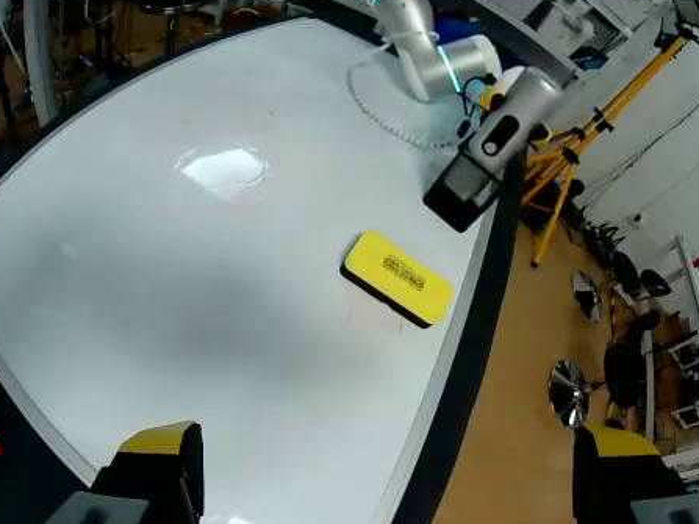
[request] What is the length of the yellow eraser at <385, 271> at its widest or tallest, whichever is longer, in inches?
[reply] 4.3 inches
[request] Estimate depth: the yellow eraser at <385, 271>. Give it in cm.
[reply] 31.5 centimeters
